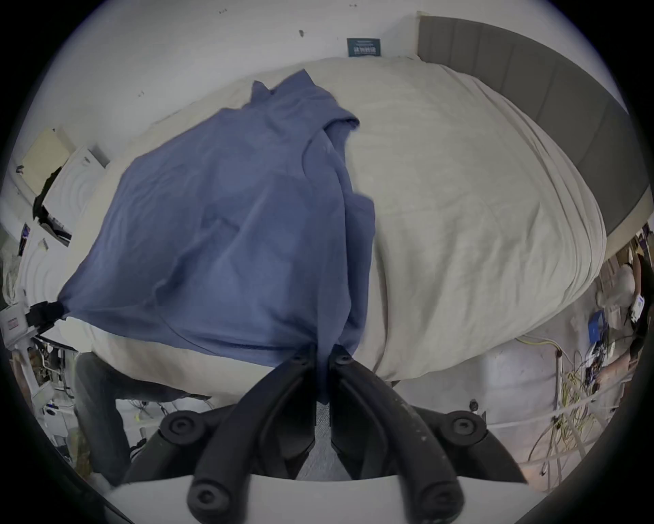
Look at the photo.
How far from the camera would you say point (465,124) is?
A) 231 millimeters
B) 767 millimeters
C) 514 millimeters
D) 345 millimeters
A
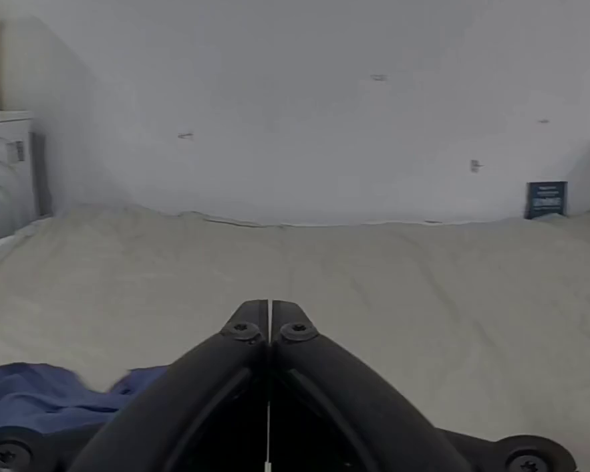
How far from the camera would you say point (318,267) is?
A) 874 millimeters
B) 1654 millimeters
A
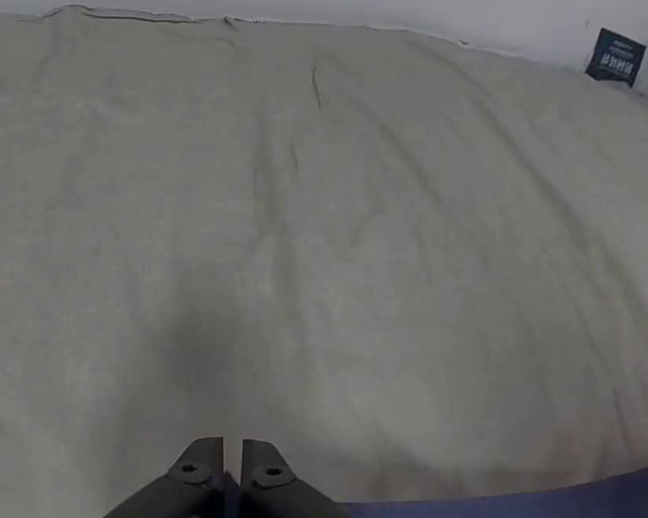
How far from the camera would you say point (143,72) is?
A) 477 millimeters
B) 55 millimeters
C) 113 millimeters
D) 232 millimeters
A
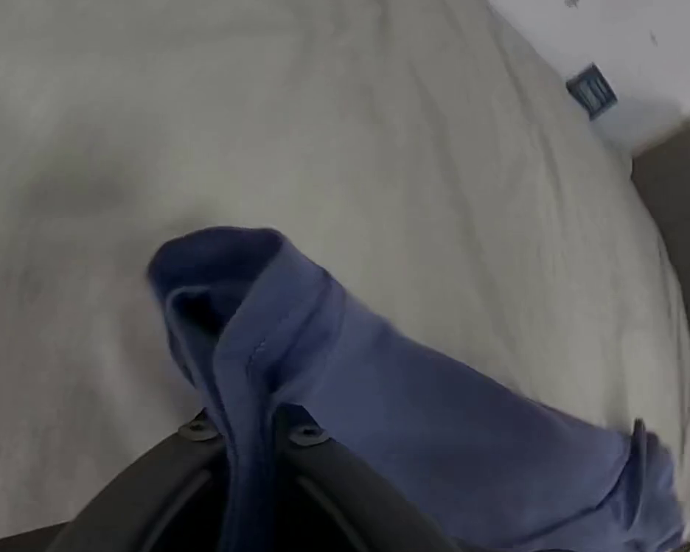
How far from the camera would you say point (126,428) is?
A) 370 millimeters
B) 259 millimeters
C) 181 millimeters
D) 127 millimeters
D
